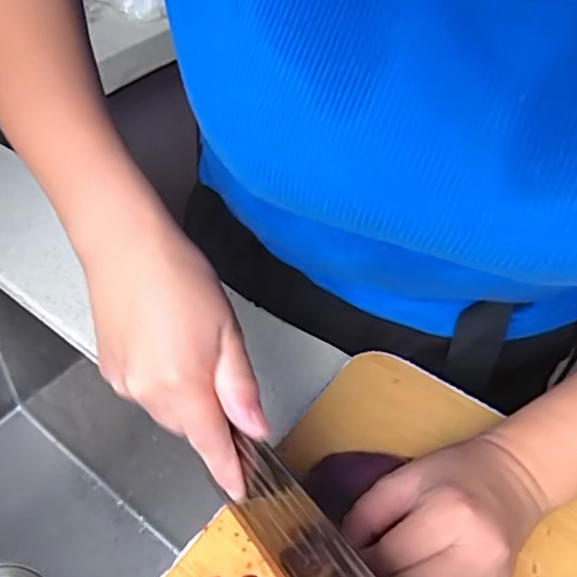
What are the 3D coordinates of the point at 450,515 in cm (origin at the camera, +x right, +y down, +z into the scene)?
(7.4, 10.7, 28.0)

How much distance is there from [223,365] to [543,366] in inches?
14.37

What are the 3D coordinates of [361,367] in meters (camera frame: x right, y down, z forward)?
(0.048, 0.057, 0.417)

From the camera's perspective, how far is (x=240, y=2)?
8.39 inches

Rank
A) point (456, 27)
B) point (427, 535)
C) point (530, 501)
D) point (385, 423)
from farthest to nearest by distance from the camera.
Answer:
point (385, 423) > point (530, 501) > point (427, 535) > point (456, 27)

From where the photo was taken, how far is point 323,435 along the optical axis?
375mm

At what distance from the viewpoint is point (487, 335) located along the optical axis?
0.400 metres

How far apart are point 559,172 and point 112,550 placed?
0.488 m

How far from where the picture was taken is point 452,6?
0.192 meters

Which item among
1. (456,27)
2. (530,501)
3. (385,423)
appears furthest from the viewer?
(385,423)

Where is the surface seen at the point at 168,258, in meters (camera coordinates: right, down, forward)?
(-0.057, -0.013, 0.275)

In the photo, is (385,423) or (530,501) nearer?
(530,501)

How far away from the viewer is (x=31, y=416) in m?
0.598

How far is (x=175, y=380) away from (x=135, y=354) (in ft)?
0.078

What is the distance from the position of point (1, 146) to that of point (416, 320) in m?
0.448

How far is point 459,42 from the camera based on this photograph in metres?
0.195

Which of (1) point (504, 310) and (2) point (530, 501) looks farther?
(1) point (504, 310)

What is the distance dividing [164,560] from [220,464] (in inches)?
11.73

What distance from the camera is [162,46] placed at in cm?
82.5

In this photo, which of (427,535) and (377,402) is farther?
(377,402)

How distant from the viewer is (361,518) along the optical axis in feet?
1.019

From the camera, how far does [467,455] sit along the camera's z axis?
31.6cm

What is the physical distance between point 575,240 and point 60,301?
0.359 meters
